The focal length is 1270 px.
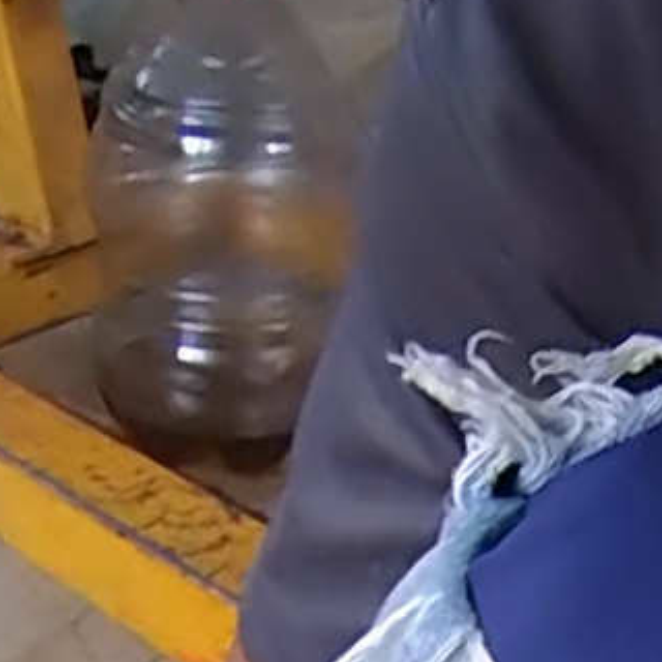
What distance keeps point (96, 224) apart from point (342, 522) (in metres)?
0.838

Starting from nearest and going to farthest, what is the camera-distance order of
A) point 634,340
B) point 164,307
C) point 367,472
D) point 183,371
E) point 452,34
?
1. point 634,340
2. point 452,34
3. point 367,472
4. point 183,371
5. point 164,307

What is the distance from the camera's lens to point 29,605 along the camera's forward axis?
944mm

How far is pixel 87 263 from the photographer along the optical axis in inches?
44.92

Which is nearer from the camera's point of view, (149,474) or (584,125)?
(584,125)

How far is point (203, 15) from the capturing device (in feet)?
3.271

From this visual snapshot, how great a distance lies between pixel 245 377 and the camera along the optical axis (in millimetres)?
1161

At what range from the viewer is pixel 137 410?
116.8 centimetres

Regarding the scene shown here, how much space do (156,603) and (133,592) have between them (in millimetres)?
21

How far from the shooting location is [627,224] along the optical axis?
220mm

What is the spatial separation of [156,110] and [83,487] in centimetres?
36.1

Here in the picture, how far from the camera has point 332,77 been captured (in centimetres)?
108.6

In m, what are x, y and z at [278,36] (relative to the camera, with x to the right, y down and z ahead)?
(-0.041, -0.227, 0.993)

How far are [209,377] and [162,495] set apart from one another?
347mm

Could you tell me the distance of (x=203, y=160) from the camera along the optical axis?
1.009 meters

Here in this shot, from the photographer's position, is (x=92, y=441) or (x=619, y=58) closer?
(x=619, y=58)

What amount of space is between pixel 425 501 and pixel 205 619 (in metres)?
0.448

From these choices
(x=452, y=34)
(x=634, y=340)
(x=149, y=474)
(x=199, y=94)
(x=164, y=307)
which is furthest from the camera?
(x=164, y=307)

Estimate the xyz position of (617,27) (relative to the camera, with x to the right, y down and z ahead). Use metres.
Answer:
(0.048, -0.050, 0.214)

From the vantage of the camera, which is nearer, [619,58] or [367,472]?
[619,58]

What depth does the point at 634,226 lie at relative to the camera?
8.64 inches

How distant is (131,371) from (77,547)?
1.316ft

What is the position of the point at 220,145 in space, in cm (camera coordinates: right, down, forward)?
(-8.6, -14.4, 99.7)
